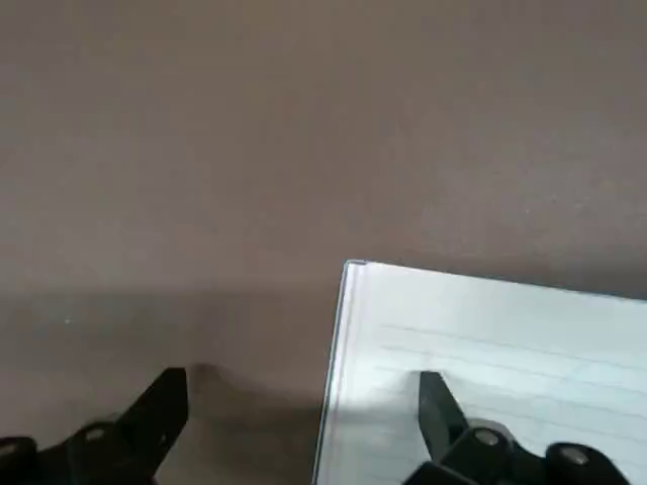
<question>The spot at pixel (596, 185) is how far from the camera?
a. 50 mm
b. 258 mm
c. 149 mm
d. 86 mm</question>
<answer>c. 149 mm</answer>
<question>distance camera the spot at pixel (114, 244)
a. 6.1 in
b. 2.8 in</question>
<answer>a. 6.1 in</answer>
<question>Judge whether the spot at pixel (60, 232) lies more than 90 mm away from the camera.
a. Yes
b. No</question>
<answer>a. Yes</answer>
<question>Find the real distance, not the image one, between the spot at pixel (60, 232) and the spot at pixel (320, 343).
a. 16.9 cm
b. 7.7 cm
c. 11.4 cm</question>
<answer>c. 11.4 cm</answer>
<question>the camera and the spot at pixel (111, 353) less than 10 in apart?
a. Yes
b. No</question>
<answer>a. Yes</answer>
